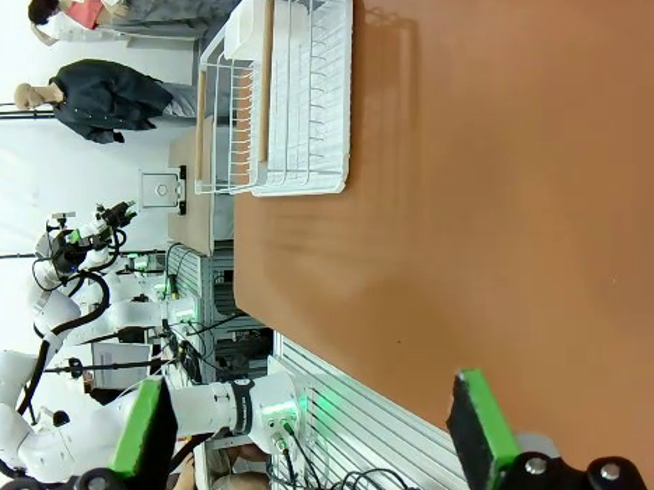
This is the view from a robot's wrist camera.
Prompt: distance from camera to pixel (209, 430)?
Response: Approx. 105.5 cm.

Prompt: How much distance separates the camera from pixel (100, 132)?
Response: Approx. 297.7 cm.

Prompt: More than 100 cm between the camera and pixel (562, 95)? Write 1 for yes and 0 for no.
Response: 0

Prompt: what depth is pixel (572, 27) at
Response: Approx. 39.6 cm.

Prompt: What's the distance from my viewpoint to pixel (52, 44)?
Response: Approx. 314.6 cm.

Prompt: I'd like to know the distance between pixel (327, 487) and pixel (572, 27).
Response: Approx. 98.6 cm.

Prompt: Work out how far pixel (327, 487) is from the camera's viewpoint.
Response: Approx. 102.1 cm.

